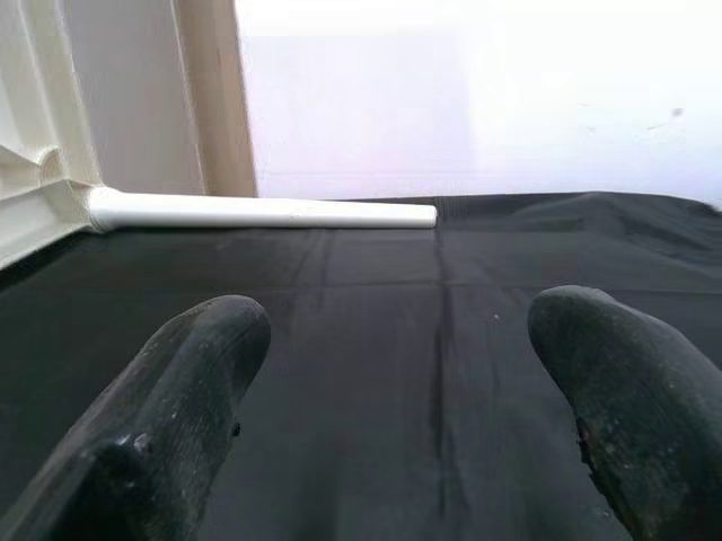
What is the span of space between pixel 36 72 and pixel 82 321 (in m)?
0.25

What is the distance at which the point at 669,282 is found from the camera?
344 millimetres

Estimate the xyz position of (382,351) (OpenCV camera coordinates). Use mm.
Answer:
(12, 49, 257)

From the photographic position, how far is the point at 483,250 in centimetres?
42.1

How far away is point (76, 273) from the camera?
370 millimetres

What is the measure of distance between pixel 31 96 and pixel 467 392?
43.2 centimetres

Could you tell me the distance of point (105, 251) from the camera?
0.42 metres

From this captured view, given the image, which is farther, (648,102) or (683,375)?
(648,102)

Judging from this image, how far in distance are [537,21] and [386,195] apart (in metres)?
0.27

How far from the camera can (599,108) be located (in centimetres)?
55.6

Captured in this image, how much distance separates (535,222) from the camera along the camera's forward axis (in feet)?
1.64

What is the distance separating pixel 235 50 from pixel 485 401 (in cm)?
55.1

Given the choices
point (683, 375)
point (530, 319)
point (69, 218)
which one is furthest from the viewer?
point (69, 218)

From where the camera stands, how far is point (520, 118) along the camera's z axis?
0.57 m

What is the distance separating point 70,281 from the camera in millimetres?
356

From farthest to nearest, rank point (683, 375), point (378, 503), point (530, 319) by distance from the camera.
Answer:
1. point (378, 503)
2. point (530, 319)
3. point (683, 375)

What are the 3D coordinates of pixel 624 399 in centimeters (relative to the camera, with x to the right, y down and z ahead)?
(4.1, 2.1, 7.0)

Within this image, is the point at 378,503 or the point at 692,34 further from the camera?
the point at 692,34

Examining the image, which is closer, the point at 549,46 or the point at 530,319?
the point at 530,319

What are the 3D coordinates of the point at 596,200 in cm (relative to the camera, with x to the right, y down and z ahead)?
(26.5, -7.2, 51.3)

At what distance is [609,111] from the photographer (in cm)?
55.5

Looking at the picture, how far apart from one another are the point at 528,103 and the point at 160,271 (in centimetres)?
46.6

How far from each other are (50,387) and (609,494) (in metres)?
0.25
